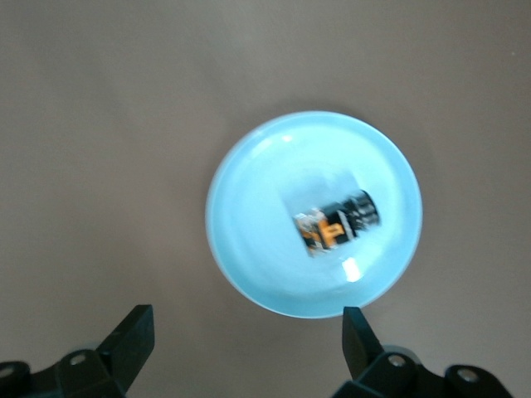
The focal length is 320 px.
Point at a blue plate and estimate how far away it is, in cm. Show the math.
Location: (301, 162)
Edge pixels: (219, 167), (408, 262)
Apparent span = √((408 - 219)² + (262 - 167)²) = 212 px
True span ≈ 18.8 cm
Distance from the camera = focal length × true span / apparent span = 320 × 18.8 / 212 = 28.4 cm
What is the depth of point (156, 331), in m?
0.320
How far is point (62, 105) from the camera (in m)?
0.276
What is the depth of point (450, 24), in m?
0.266
